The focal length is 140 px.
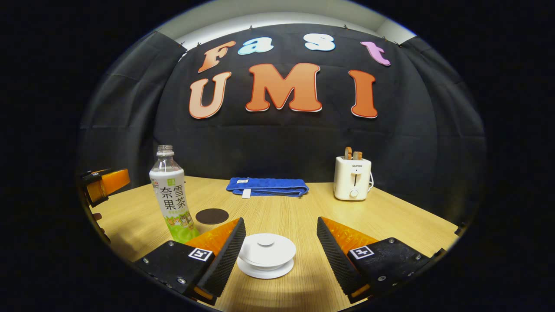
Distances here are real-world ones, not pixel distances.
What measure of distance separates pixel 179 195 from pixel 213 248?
12.9cm

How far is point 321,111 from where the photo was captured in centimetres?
62.2

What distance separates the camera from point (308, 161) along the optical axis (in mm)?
681

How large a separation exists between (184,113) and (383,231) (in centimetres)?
104.2

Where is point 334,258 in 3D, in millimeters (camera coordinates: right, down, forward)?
(43, 85, 73)

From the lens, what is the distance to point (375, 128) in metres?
0.58

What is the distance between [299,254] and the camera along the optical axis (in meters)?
0.20

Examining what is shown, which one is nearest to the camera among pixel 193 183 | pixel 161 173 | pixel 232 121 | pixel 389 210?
pixel 161 173

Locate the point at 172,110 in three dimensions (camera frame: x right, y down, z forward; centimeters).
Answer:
(-64.7, -34.7, 62.0)

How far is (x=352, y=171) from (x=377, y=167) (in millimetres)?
343

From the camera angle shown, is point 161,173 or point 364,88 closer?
point 161,173

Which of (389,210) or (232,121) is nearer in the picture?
(389,210)

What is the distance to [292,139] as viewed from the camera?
2.198ft

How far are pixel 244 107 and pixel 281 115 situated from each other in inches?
7.94

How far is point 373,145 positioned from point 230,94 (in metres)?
0.83

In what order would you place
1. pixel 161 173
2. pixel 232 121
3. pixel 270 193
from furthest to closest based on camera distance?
pixel 232 121
pixel 270 193
pixel 161 173

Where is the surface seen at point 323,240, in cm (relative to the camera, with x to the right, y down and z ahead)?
(4.5, 9.0, 10.9)

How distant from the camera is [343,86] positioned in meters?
0.57

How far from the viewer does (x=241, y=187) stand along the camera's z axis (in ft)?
1.82

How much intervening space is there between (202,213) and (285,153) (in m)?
0.49

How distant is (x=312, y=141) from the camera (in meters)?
0.66

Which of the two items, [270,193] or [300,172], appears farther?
[300,172]

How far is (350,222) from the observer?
29.7 centimetres
